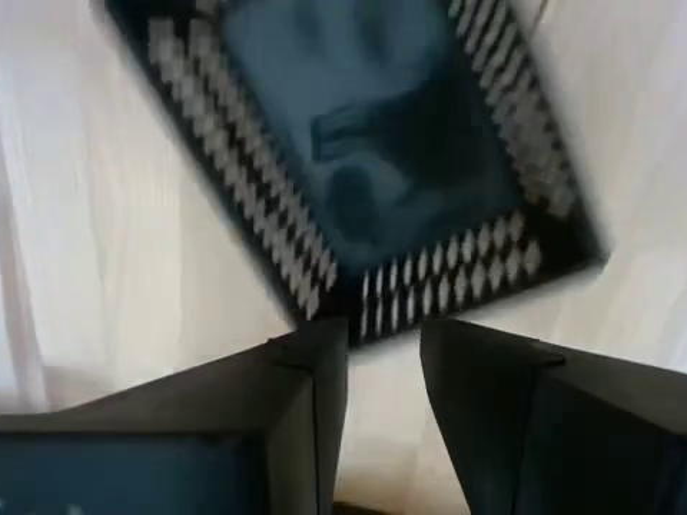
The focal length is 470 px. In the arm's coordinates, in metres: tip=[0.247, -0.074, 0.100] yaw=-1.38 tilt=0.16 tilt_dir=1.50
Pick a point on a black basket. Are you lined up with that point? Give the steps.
Black basket: pixel (362, 143)
Where the gripper would land: (396, 232)
Gap right in the picture ≈ -0.016 m
Gap up in the picture ≈ 0.039 m
Picture right, in the arm's axes = (cos(yaw), sin(yaw)) = (cos(-1.38), sin(-1.38)) = (0.190, -0.982)
Picture up, in the arm's axes = (-sin(yaw), cos(yaw)) = (0.982, 0.190)
Move = gap right · picture right + gap up · picture up = -0.016 · (0.190, -0.982) + 0.039 · (0.982, 0.190) = (0.035, 0.023) m
Target = tip + move = (0.247, -0.074) + (0.035, 0.023) = (0.282, -0.051) m
Distance to move = √(0.035² + 0.023²) = 0.042 m
Lined up (within 0.02 m)? 0.042 ≥ 0.02, so no
